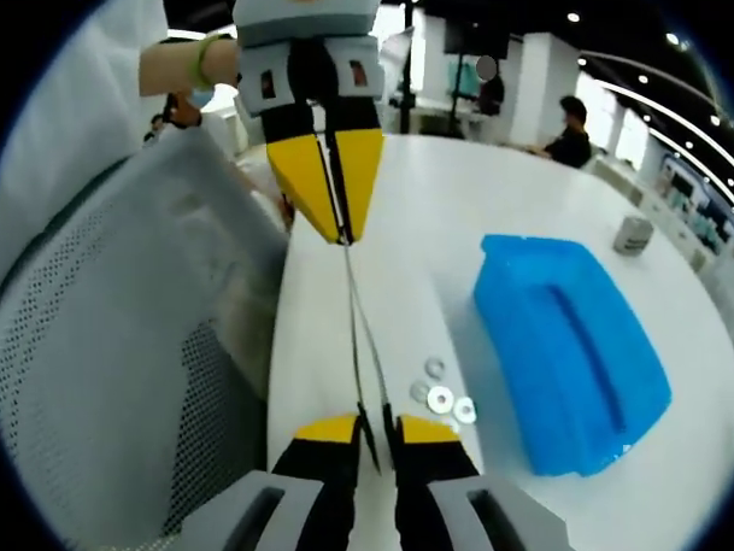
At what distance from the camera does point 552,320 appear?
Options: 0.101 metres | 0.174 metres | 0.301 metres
0.174 metres
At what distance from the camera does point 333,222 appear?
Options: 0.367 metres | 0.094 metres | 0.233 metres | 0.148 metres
0.094 metres
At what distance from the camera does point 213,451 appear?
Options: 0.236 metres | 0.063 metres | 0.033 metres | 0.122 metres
0.122 metres
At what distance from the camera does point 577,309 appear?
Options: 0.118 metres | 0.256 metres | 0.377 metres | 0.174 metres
0.174 metres
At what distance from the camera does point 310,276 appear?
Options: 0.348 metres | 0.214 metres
0.214 metres
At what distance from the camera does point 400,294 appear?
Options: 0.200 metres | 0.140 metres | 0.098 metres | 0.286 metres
0.200 metres
